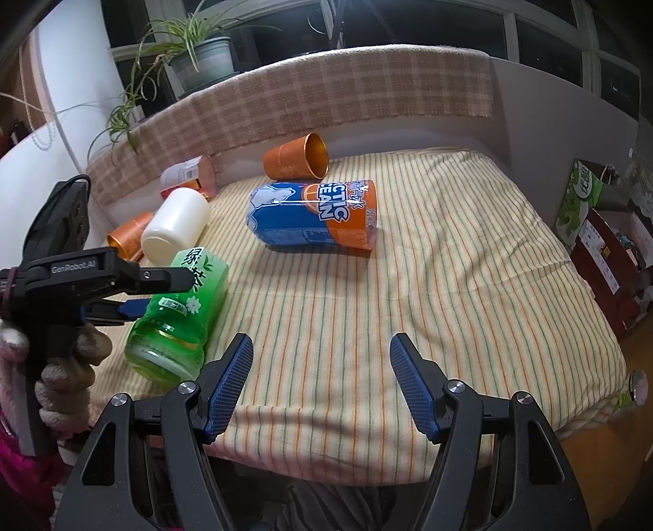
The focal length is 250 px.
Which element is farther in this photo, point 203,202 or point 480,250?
point 203,202

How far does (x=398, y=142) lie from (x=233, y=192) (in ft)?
0.983

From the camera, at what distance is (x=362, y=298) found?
203 millimetres

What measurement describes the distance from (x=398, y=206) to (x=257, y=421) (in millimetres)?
255

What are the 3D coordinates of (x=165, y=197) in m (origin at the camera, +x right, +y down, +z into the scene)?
(-0.278, -0.132, 0.369)

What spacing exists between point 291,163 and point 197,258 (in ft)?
0.668

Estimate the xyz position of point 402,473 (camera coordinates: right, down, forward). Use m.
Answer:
(0.049, 0.122, 0.111)

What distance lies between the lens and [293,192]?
223 millimetres

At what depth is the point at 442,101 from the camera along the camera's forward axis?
0.312 meters

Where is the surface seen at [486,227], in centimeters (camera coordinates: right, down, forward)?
(17.1, -4.7, 22.0)

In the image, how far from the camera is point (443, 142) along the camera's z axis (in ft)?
1.221

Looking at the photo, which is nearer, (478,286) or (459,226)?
(478,286)

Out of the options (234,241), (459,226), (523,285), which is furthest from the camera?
(234,241)

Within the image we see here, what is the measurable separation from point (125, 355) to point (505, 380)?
27.1 centimetres

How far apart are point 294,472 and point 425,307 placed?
0.155 m

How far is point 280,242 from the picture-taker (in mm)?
245

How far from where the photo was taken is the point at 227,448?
0.450 feet

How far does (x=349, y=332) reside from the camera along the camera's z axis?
186 mm

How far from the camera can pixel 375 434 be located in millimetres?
128

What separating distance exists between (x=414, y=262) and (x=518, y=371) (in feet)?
0.428

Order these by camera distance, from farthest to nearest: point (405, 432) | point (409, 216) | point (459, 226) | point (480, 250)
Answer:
point (409, 216) → point (459, 226) → point (480, 250) → point (405, 432)

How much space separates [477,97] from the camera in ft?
0.950

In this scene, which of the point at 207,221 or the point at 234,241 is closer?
the point at 234,241
